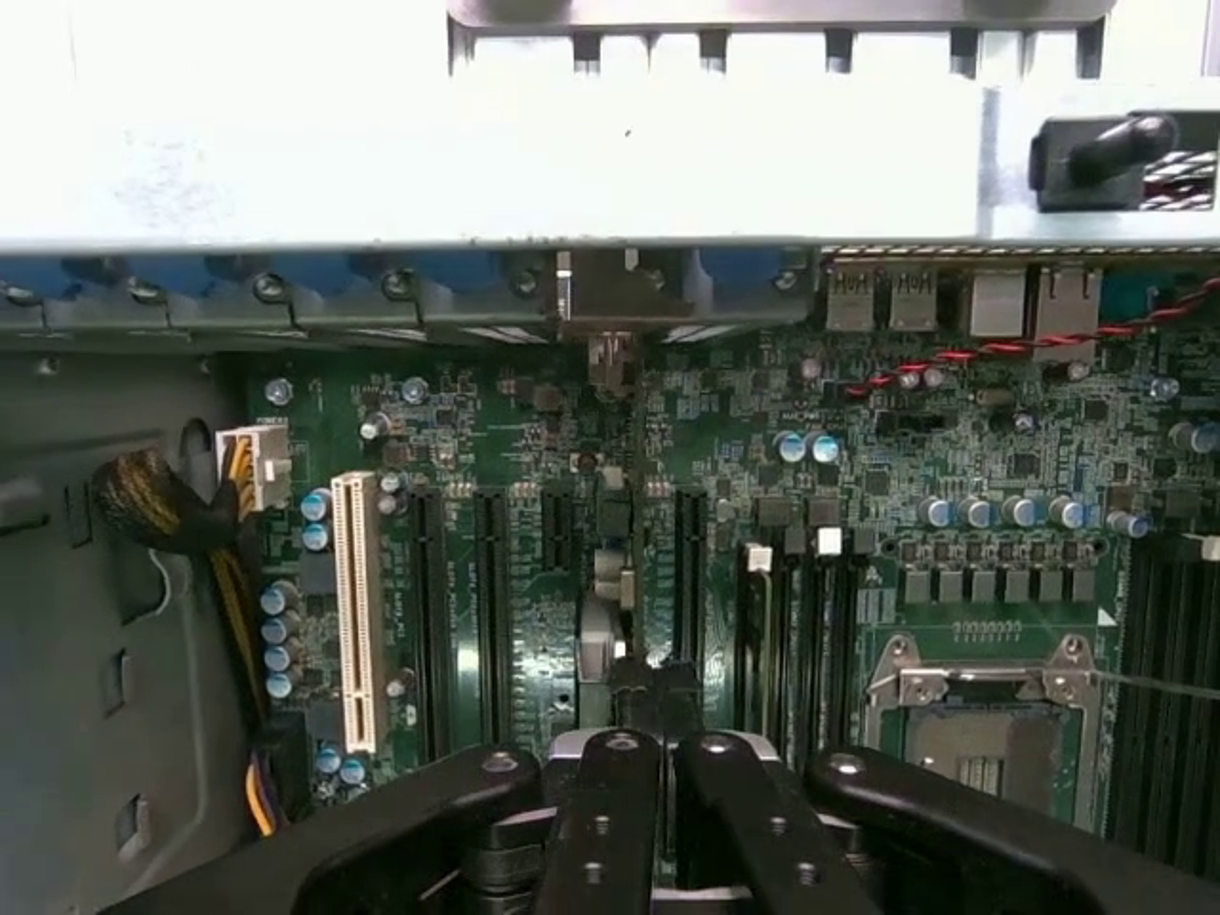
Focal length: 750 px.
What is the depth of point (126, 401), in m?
0.183
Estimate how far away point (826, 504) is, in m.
0.227
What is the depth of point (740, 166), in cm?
7.6
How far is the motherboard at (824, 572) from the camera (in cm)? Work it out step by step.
Actual size ≈ 27.6 cm
Edges: (263, 561), (1140, 579)
Apparent size = √((1140 − 263)² + (579 − 561)²) = 877 px
Depth = focal length × actual size ÷ apparent size = 750 × 27.6 ÷ 877 = 23.6 cm
